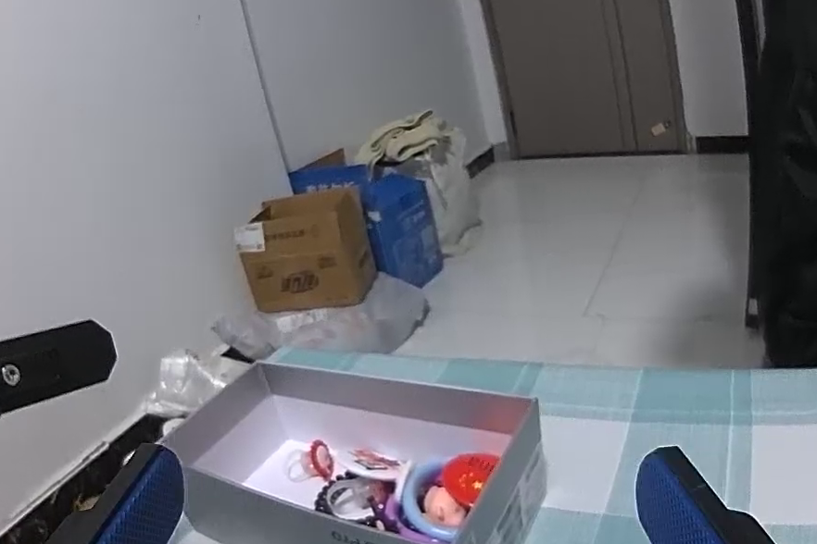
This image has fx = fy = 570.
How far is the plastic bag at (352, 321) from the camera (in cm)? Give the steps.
Physical size ≈ 43.8 cm
Endpoints: (243, 353), (426, 301)
Size in the image = √((426 - 243)² + (353 - 301)²) = 190 px
Distance = focal length · physical size / size in the image = 570 · 43.8 / 190 = 131.4 cm
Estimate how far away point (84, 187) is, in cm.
96.3
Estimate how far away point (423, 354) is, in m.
1.248
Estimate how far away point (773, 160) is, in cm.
41.9
